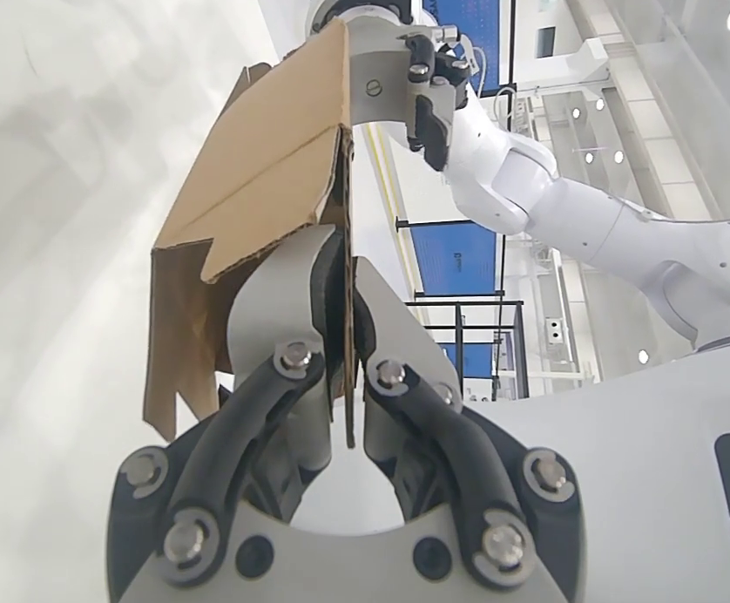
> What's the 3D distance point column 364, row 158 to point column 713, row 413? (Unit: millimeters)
3237 millimeters.
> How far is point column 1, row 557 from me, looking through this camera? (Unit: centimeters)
21.4 centimeters.
